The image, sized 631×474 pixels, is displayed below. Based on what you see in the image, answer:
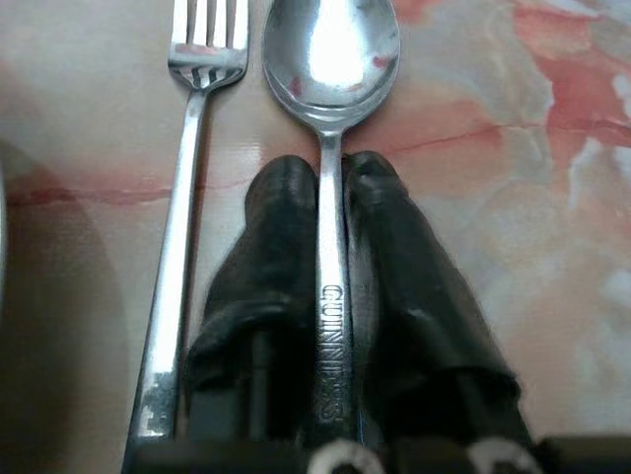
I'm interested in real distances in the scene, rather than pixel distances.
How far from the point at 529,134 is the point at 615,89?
0.143 feet

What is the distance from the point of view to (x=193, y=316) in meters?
0.084

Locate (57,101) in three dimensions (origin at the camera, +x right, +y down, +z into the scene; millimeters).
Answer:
(-70, -36, 109)

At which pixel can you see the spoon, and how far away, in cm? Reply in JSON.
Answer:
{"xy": [332, 118], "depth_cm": 11.7}

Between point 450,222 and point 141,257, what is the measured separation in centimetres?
7.7

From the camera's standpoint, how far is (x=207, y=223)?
9.6 cm

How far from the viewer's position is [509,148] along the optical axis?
0.396 ft

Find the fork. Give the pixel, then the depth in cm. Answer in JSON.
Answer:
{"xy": [188, 197], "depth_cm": 9.4}

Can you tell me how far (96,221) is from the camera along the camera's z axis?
0.306ft

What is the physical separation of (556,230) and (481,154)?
30mm

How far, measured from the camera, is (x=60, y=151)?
0.102 m

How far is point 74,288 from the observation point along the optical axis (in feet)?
0.279

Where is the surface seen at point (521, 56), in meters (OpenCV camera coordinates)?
(0.073, -0.062, 0.141)

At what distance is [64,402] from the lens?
2.94 inches

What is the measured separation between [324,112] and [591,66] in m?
0.103

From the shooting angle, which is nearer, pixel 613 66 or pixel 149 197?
pixel 149 197

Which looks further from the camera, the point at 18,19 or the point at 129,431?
the point at 18,19

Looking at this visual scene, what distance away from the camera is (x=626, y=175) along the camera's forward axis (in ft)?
0.388

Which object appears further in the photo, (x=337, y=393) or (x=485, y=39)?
(x=485, y=39)
